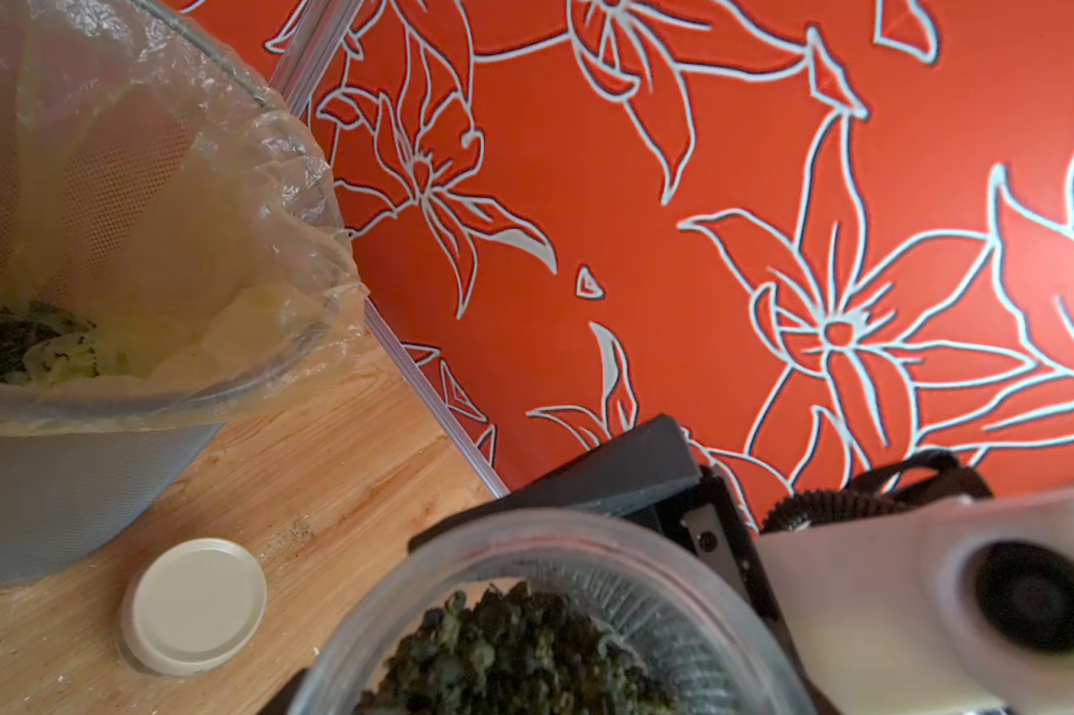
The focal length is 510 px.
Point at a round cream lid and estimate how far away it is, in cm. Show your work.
Position in the image: (196, 600)
Edge pixels: (151, 564), (238, 650)
Size in pixels = sqrt((238 - 151)^2 + (650 - 564)^2) = 122 px
Physical size ≈ 7.9 cm
Depth = focal length * physical size / size in pixels = 510 * 7.9 / 122 = 33.0 cm
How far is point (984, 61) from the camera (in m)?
0.43
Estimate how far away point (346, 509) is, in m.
0.55
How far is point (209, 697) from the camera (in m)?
0.40
